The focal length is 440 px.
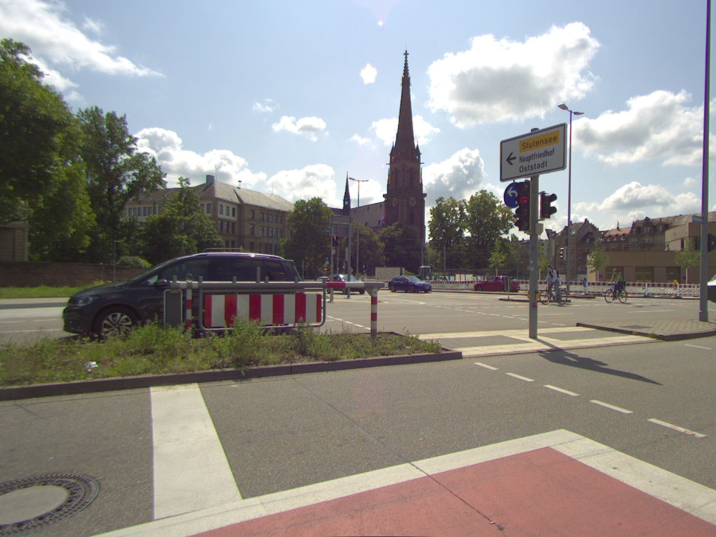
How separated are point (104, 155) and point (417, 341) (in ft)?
203

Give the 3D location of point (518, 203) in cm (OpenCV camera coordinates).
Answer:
(362, -140, 973)

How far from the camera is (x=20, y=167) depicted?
21.0 metres

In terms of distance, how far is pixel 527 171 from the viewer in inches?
386

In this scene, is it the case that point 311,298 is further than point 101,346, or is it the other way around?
point 311,298

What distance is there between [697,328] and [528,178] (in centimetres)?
614

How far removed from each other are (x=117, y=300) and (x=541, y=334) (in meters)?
8.68

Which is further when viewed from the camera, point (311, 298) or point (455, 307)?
point (455, 307)

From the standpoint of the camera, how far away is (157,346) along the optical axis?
21.5 feet

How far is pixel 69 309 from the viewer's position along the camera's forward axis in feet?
46.8

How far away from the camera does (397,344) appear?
24.9 ft

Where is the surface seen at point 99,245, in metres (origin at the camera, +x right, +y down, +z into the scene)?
(-42.52, -3.64, 75.32)

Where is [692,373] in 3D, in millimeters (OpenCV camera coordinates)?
(5051, 1520, 6357)

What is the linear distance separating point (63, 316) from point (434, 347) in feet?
32.0

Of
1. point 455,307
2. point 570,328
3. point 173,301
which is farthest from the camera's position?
point 455,307

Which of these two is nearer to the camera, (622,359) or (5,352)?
(5,352)

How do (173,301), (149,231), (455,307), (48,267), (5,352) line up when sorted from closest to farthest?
(5,352) < (173,301) < (455,307) < (48,267) < (149,231)

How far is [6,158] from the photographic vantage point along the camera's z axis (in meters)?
21.5

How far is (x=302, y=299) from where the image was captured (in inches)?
315

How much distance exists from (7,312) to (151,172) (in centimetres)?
5293

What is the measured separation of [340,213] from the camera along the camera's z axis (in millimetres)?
29293

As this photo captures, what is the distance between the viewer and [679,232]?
47449mm

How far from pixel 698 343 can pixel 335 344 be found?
309 inches
